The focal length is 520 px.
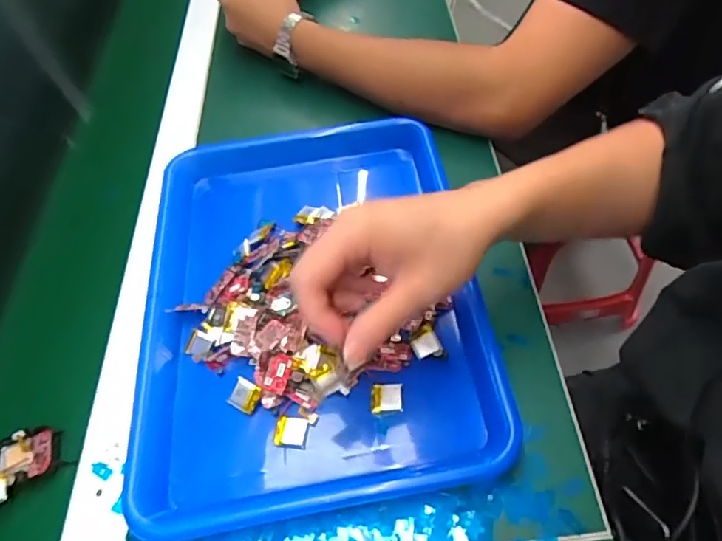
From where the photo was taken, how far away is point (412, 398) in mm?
371

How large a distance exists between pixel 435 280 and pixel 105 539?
266 mm

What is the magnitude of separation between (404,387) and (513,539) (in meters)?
0.116

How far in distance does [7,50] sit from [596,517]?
172.4 cm

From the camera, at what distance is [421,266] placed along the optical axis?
28.3 cm

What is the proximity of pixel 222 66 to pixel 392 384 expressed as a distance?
0.430 meters

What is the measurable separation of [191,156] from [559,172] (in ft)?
1.082

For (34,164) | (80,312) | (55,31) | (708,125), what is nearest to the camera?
(708,125)

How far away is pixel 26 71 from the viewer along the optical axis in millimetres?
1488

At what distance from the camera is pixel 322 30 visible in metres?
0.530

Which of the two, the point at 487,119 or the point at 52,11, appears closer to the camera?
the point at 487,119

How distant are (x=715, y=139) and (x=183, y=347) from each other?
1.286 feet

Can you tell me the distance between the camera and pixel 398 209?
0.287 metres

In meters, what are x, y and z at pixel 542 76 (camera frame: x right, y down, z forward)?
(0.168, -0.179, 0.464)

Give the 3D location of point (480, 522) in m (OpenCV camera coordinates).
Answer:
(0.075, 0.157, 0.328)

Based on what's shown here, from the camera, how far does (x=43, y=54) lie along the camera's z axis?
1.063 m

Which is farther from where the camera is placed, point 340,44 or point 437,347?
point 340,44

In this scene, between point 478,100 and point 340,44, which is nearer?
point 478,100

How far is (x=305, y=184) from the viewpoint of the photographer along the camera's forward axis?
517mm

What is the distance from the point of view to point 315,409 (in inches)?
14.58

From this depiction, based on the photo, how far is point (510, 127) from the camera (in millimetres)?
490

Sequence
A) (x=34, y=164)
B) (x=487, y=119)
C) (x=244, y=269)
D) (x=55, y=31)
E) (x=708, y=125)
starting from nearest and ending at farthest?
(x=708, y=125), (x=244, y=269), (x=487, y=119), (x=55, y=31), (x=34, y=164)

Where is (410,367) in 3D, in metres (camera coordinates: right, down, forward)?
(0.037, 0.070, 0.381)
